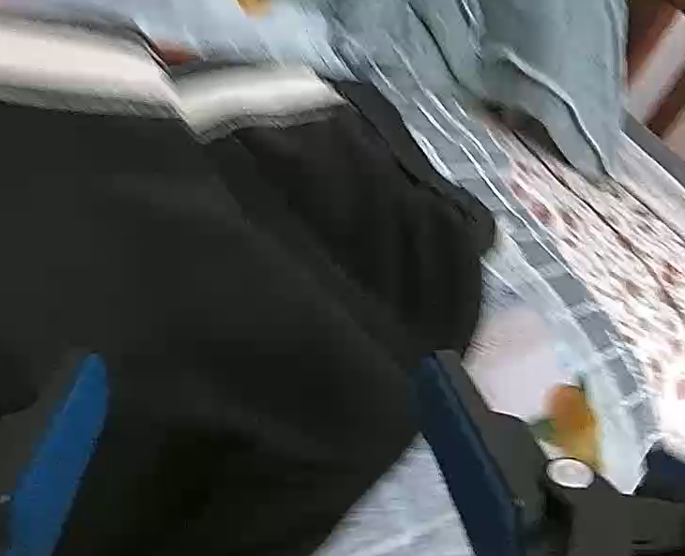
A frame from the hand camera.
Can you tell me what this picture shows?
A slightly blurry close view of a gripper with blue-lined fingers over a black garment with a pale band, lying on patterned light-blue fabric with other cloth nearby.
The spot @ [629, 255] closer than 100 centimeters to the lens?
yes
How long would a straight line from the black pants @ [48, 310] to pixel [407, 29] be, in cm? Use a full sentence.
As the crow flies, the black pants @ [48, 310] to pixel [407, 29] is 54.4 centimeters.
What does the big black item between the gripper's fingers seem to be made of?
Soft fabric
I'd like the distance from the camera to the black pants @ [48, 310]. In cm, please. Use a full sentence.
The estimated depth of the black pants @ [48, 310] from the camera is 17.1 centimeters.
